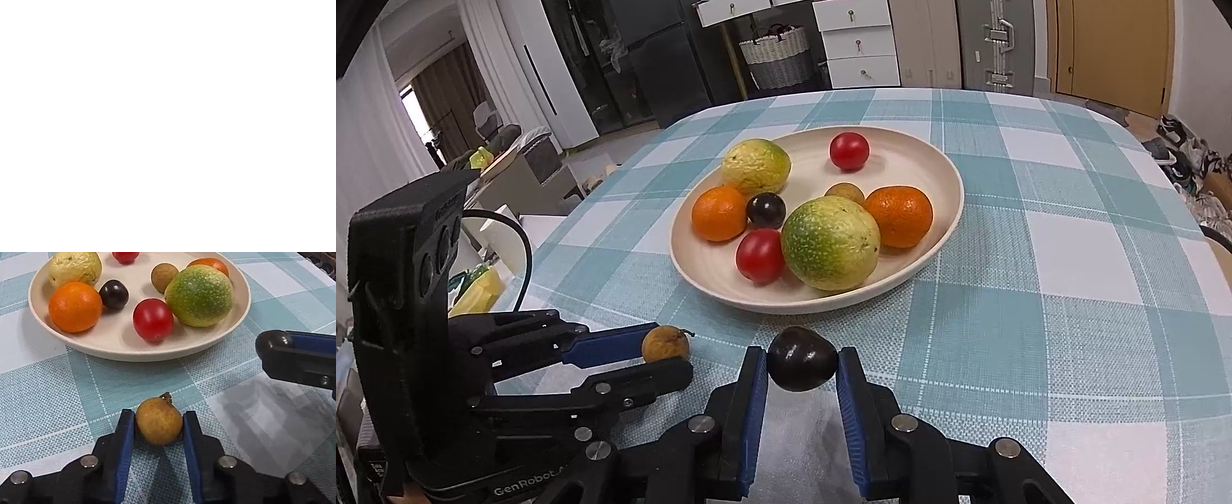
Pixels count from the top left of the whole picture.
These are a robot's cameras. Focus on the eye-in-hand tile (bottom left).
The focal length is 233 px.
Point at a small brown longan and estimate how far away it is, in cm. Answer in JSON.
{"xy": [158, 426], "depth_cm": 12.9}
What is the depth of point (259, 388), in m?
0.181
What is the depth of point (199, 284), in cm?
18.1
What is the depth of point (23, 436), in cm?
14.0
